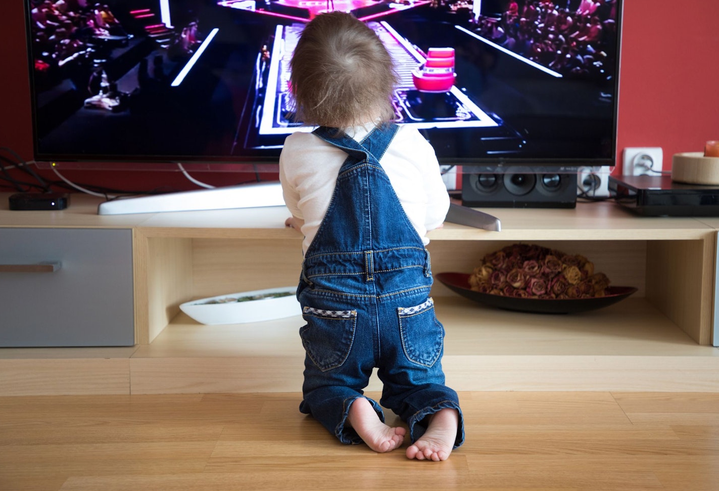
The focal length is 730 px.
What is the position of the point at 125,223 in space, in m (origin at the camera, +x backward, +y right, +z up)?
(-1.62, -0.52, 0.05)

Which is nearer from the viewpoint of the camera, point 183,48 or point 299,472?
point 299,472

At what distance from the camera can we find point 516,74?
1745 mm

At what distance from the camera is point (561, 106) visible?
175 centimetres

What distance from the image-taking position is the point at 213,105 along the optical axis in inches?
69.8

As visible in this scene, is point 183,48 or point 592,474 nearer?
point 592,474

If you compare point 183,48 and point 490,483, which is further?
point 183,48

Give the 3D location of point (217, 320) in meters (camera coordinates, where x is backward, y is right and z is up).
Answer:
(-1.84, -0.36, -0.19)

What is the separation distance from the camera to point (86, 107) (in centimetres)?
177

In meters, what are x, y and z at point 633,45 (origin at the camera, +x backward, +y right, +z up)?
(-2.00, 0.75, 0.55)

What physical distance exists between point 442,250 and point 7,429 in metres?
1.17

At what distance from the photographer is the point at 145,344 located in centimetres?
167

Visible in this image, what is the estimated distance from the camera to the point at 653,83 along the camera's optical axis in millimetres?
2017

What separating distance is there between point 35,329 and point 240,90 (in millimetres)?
730

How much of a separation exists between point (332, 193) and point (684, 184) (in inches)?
37.6

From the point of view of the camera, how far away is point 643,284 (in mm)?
2063

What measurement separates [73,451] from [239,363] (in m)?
0.40

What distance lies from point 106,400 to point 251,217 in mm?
518

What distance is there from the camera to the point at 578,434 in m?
1.40

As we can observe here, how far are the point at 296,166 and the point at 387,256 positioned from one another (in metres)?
0.24

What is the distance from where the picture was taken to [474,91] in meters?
1.75
